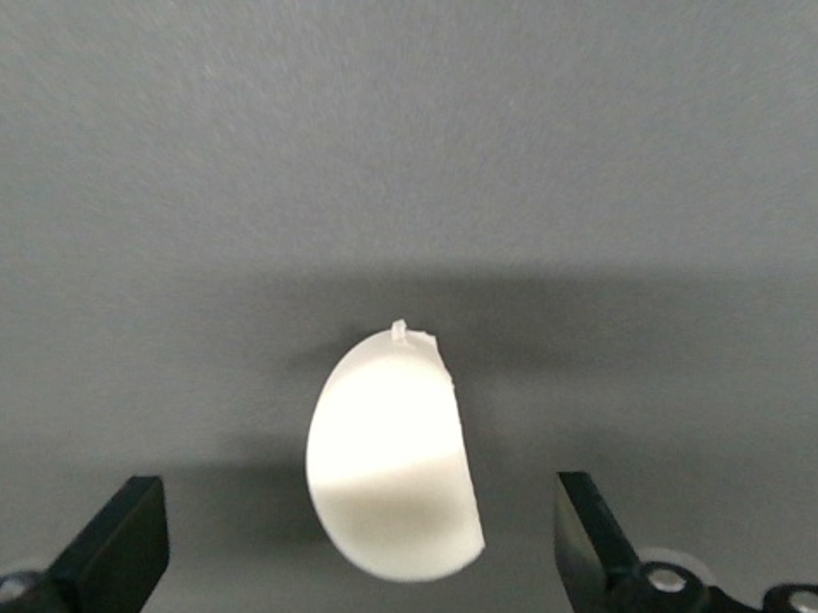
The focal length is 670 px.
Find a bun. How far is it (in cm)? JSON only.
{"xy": [391, 455], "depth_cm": 16.1}
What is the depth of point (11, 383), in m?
0.20
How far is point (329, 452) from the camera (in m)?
0.16
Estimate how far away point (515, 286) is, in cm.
19.8
